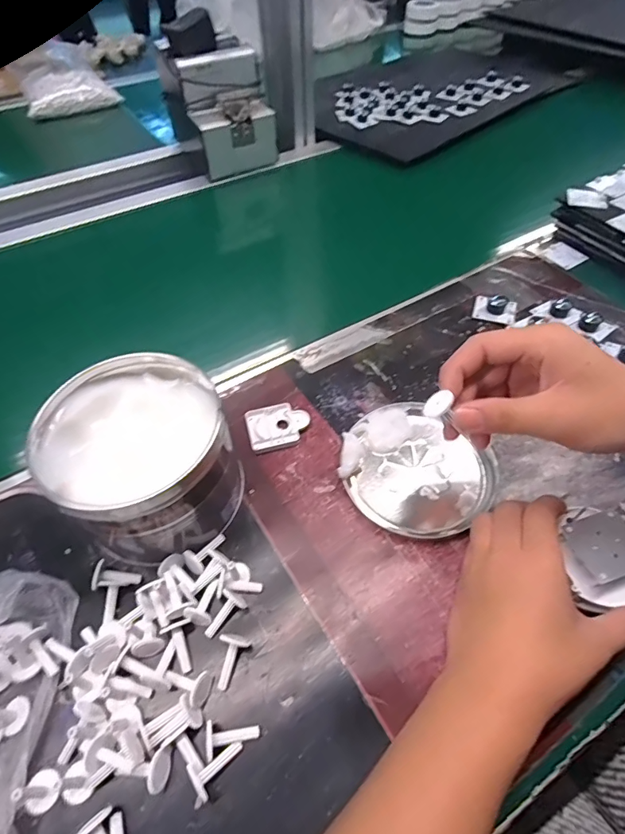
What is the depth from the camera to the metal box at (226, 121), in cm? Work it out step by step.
Edges: (212, 51), (248, 172)
Real size parallel to the image plane ≈ 19.8 cm
Size in pixels = sqrt((248 - 212)^2 + (172 - 51)^2) = 126 px
Focal length ≈ 450 px
Depth = focal length * real size / size in pixels = 450 * 19.8 / 126 = 70.7 cm
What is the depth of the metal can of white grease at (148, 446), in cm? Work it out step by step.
Edges: (94, 364), (179, 552)
Real size parallel to the image plane ≈ 15.8 cm
Size in pixels = sqrt((179 - 94)^2 + (552 - 364)^2) = 206 px
Depth = focal length * real size / size in pixels = 450 * 15.8 / 206 = 34.5 cm
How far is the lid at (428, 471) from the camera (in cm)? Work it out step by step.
Edges: (338, 471), (497, 471)
Real size parallel to the image plane ≈ 13.6 cm
Size in pixels = 497 - 338 = 159 px
Depth = focal length * real size / size in pixels = 450 * 13.6 / 159 = 38.5 cm
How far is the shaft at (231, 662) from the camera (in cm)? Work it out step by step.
Edges: (227, 633), (224, 691)
Real size parallel to the image plane ≈ 3.9 cm
Size in pixels = sqrt((227 - 224)^2 + (691 - 633)^2) = 58 px
Depth = focal length * real size / size in pixels = 450 * 3.9 / 58 = 30.3 cm
